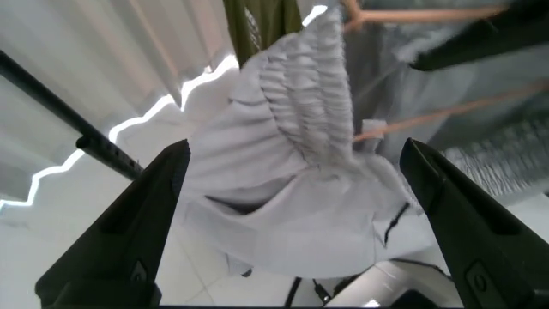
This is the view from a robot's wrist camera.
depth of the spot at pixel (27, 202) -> Around 122.5 centimeters.
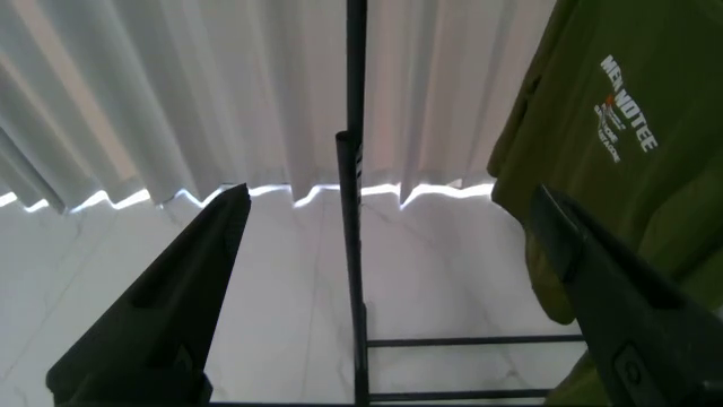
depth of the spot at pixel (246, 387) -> Around 96.1 centimeters.
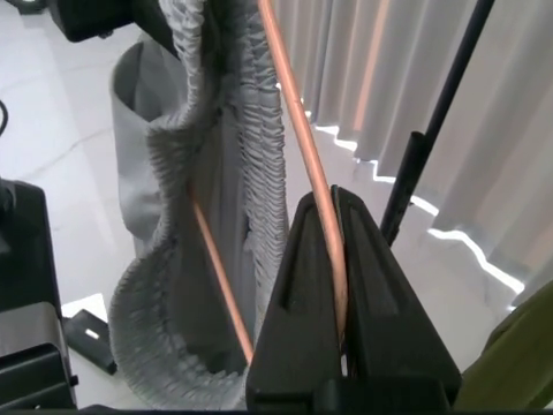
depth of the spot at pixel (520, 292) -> Around 126.6 centimeters.
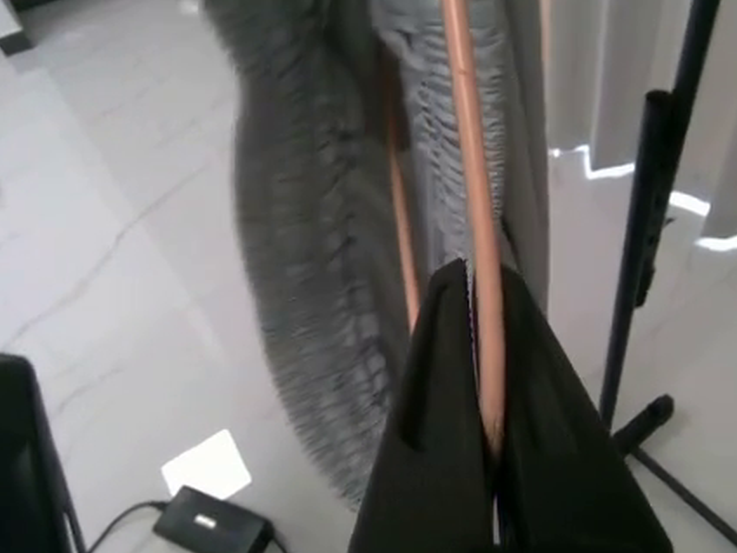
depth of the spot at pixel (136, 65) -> Around 279.6 centimeters.
